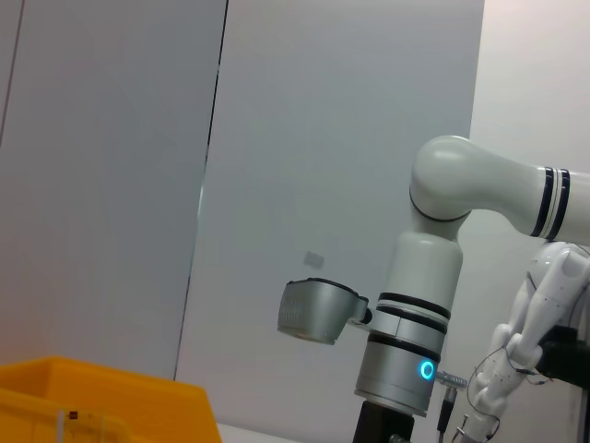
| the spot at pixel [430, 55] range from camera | 82.6 cm |
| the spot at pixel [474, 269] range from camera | 245.6 cm |
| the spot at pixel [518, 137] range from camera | 251.0 cm |
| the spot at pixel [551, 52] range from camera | 249.7 cm |
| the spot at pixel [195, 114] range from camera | 85.9 cm |
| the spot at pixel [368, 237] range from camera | 83.0 cm |
